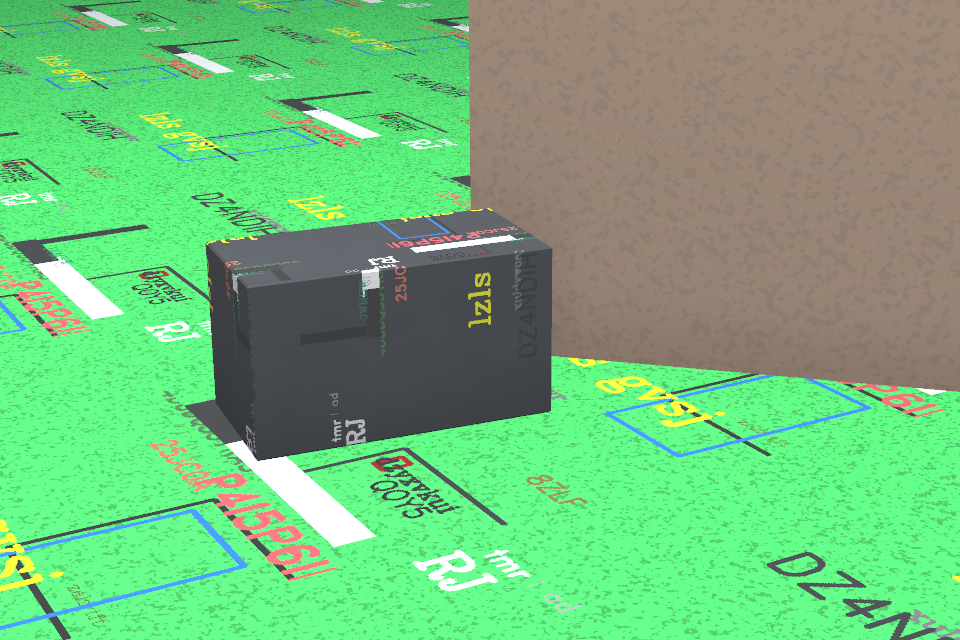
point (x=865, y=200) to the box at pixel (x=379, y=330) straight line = 8.3 in.
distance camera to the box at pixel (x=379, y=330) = 25.7 in.
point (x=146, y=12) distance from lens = 67.0 in.
